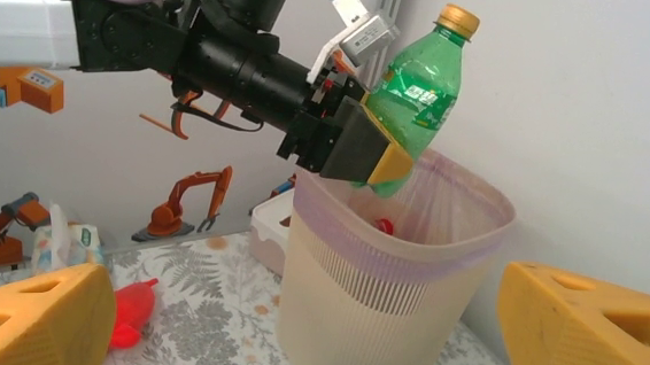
### How far ahead along the tool axis is the gold cap from the TCP? Give it in inches. Digits only.
11

### Which direction and how far sideways to align the fingertips with the gold cap? Give it in inches. Digits only. Positive means right.
+5

